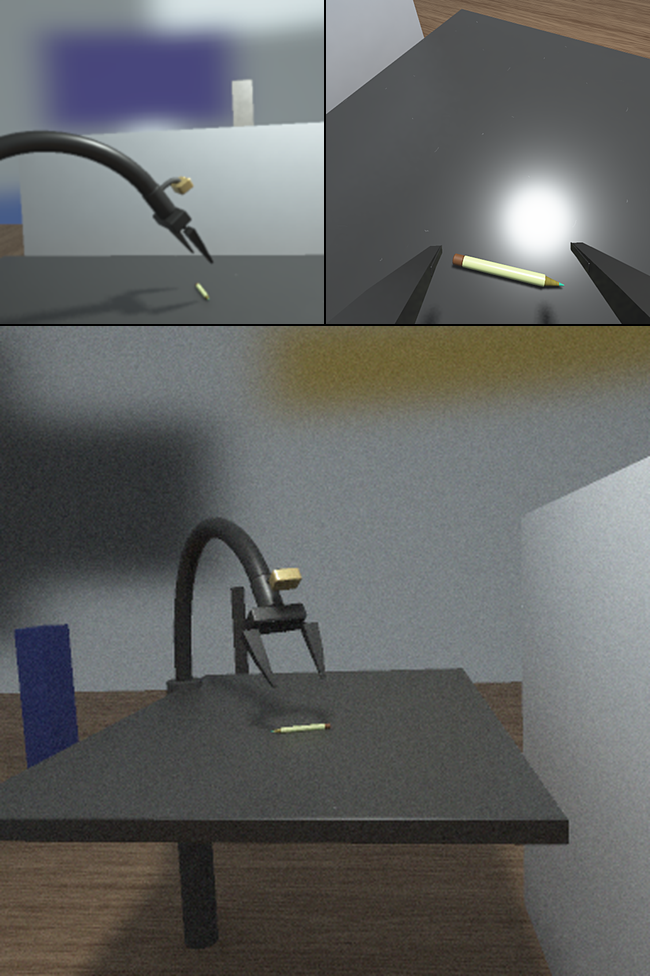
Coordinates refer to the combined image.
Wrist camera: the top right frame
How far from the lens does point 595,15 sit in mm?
1745

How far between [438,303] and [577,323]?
0.125 metres

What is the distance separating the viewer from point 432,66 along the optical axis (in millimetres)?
413

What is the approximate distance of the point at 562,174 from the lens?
0.933ft

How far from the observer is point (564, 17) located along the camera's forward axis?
5.771ft

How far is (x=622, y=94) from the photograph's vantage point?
0.349 metres

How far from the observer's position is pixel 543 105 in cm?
34.7

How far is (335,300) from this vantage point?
227 millimetres

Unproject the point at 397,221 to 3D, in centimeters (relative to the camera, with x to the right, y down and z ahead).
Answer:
(-10.1, 6.6, 26.6)

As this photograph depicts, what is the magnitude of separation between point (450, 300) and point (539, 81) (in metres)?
0.320

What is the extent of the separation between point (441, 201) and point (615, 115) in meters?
0.260

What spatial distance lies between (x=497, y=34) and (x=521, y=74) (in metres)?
0.126

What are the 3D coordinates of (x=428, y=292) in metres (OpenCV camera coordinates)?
(-0.057, 0.124, 0.226)

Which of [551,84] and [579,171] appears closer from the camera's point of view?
[579,171]

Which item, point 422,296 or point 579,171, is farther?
point 579,171

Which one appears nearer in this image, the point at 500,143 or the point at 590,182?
the point at 590,182

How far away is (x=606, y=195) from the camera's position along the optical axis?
0.267 m
